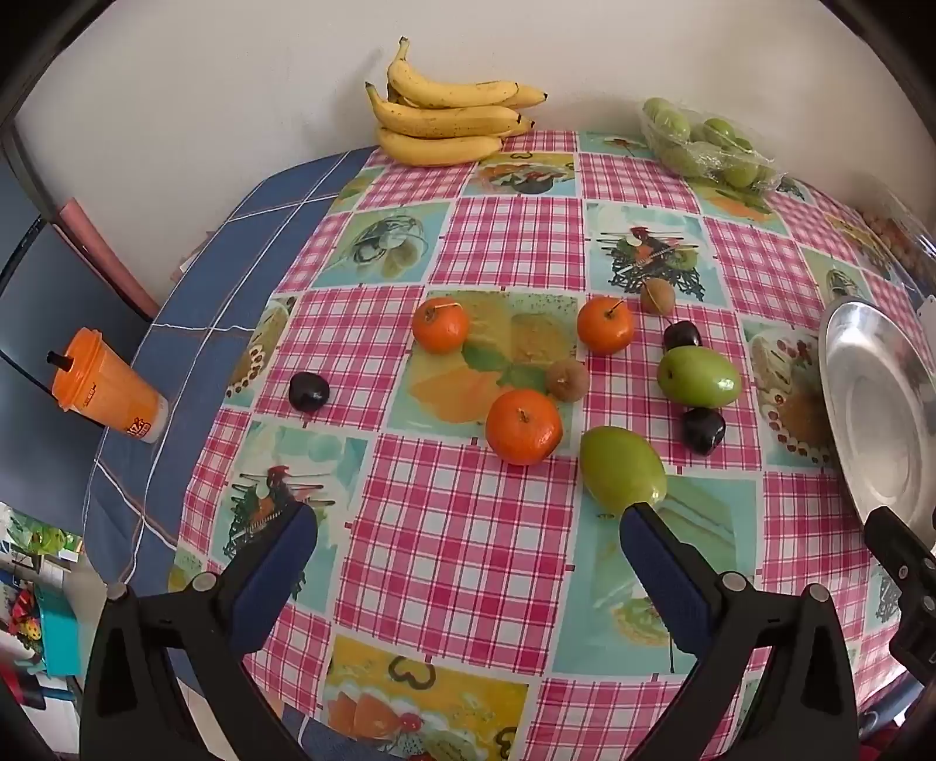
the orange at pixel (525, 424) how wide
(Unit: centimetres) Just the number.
3.9

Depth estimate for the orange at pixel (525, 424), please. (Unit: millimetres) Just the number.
176

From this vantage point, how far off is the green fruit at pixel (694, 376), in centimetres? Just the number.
17.0

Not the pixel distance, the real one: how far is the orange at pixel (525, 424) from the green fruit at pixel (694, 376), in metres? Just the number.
0.100

